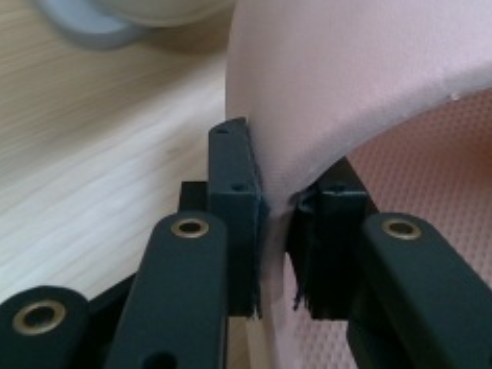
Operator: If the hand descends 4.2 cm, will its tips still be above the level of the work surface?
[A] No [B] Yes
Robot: B
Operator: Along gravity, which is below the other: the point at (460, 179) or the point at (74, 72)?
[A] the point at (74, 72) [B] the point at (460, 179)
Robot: A
